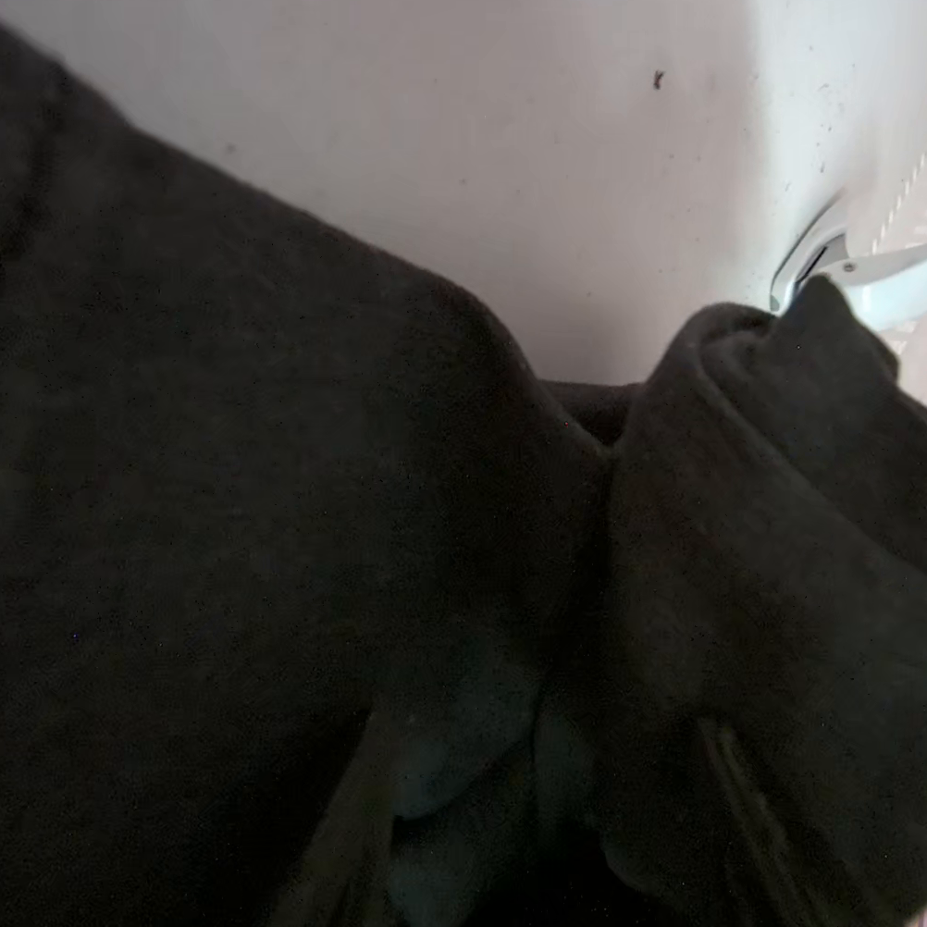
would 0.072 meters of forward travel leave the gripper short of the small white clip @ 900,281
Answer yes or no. Yes.
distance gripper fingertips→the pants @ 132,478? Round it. 0.07 meters.
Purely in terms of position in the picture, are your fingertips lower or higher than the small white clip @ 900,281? Lower.
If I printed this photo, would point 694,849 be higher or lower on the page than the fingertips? Lower.
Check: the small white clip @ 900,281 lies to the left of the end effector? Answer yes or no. No.
